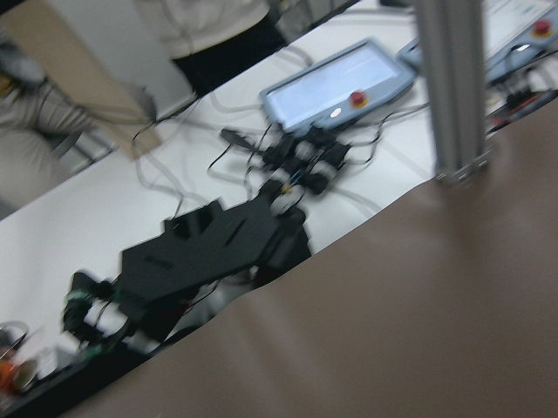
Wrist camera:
> please estimate depth for the spot at (475, 371)
No need to be exact. Answer in a sentence.
The spot at (475, 371) is at a depth of 16 in.
> Estimate depth: the spot at (503, 355). No need to be exact. Answer in a sentence.
The picture puts the spot at (503, 355) at a depth of 16 in.
> If I'm looking through this camera, how far away is the spot at (14, 403)? No need to be exact. Answer in a sentence.
The scene depth at the spot at (14, 403) is 20 in.
> Can you estimate how far the spot at (498, 328) is from the spot at (281, 279)? No need to be exact. Answer in a sentence.
The direct distance between the spot at (281, 279) and the spot at (498, 328) works out to 10 in.
> how far away is the spot at (71, 287) from the camera in this shot
No need to be exact. Answer in a sentence.
The spot at (71, 287) has a depth from the camera of 23 in.
> What is the depth value of the spot at (281, 279)? No need to be exact. Answer in a sentence.
The spot at (281, 279) appears at a camera distance of 22 in.
